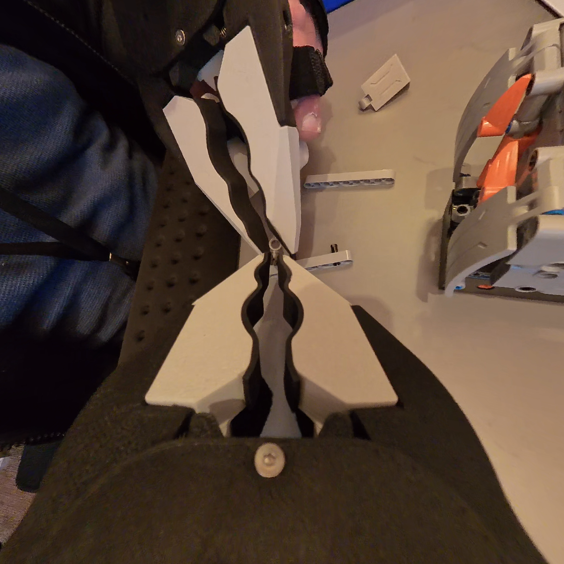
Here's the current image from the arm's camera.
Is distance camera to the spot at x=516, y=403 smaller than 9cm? No
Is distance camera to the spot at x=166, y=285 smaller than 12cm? No
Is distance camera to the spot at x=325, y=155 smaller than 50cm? Yes
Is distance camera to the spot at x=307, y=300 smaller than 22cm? Yes
